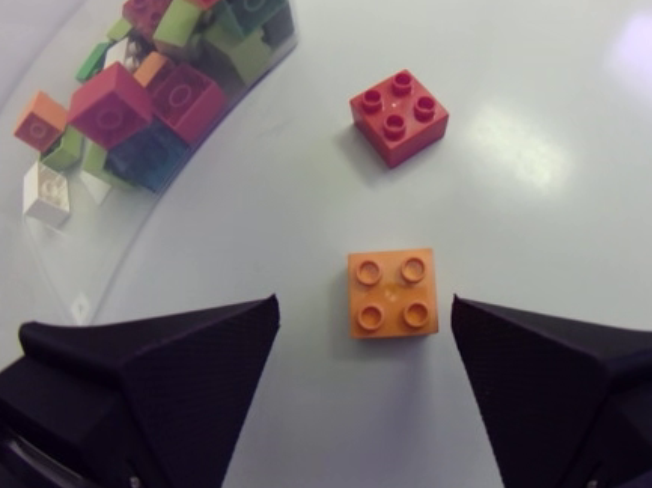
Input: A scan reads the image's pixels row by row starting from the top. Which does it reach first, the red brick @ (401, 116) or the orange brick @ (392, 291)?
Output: the red brick
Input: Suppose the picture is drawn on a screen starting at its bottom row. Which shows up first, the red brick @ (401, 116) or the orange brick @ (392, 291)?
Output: the orange brick
